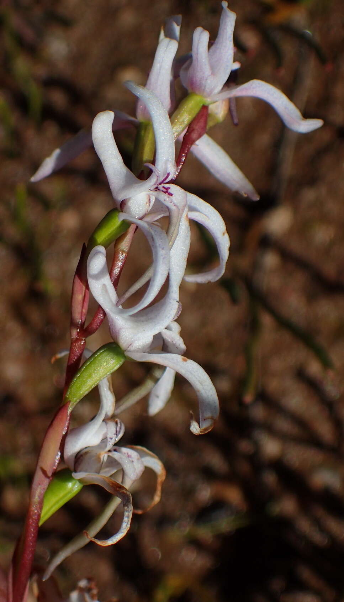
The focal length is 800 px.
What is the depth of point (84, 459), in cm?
9.3
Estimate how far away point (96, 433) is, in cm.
9.4
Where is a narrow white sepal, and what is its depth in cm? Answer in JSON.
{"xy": [275, 102], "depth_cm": 9.7}
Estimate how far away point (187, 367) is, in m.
0.087
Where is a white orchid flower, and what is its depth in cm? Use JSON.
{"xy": [106, 469], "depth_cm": 9.5}
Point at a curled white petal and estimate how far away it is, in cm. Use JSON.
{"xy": [175, 216], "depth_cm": 8.5}
